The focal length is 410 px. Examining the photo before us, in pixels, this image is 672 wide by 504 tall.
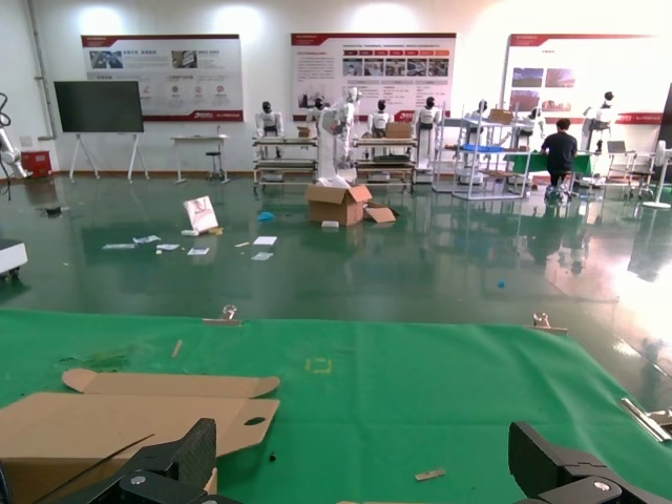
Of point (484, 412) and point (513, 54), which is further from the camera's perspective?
point (513, 54)

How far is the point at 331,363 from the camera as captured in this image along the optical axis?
640mm

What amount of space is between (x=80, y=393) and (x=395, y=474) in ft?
1.441

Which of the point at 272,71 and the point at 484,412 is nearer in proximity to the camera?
the point at 484,412

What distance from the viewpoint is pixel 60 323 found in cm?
75.3

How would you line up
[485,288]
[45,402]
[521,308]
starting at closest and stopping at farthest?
[45,402]
[521,308]
[485,288]

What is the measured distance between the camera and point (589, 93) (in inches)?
257.83

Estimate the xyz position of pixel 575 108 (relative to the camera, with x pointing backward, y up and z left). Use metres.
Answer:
(-6.626, 2.376, -3.865)

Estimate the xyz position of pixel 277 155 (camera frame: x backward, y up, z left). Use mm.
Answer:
(-6796, 1630, 999)

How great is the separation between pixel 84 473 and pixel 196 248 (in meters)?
3.648

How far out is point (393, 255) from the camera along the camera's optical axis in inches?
151.74

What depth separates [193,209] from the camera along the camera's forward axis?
3.925m

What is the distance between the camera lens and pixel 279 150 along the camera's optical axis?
681.0 cm

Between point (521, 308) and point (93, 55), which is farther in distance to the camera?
point (93, 55)

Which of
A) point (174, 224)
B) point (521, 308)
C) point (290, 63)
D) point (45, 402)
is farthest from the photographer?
point (290, 63)

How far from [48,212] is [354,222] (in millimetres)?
3662

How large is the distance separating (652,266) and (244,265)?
146.48 inches

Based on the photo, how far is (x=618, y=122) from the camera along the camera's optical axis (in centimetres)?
664.2

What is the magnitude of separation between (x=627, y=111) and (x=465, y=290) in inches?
226.64

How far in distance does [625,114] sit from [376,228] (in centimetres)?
527.7

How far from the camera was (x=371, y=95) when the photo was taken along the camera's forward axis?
23.035ft

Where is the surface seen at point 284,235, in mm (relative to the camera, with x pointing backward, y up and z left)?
(-4325, 198, 568)

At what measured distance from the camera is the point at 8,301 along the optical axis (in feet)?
8.809
